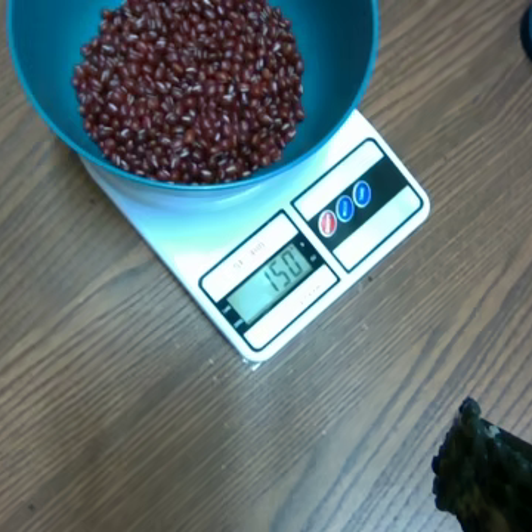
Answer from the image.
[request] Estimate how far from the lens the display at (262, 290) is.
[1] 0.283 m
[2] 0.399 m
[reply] 1
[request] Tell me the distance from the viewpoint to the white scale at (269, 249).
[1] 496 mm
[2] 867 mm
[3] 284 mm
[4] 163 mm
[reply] 3
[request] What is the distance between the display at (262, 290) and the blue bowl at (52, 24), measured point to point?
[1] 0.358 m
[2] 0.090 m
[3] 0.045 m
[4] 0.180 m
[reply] 4
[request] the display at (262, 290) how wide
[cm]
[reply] 2.1 cm
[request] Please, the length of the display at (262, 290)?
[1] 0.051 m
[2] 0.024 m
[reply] 1
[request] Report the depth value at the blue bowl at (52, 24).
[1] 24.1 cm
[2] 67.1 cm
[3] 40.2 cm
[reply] 1
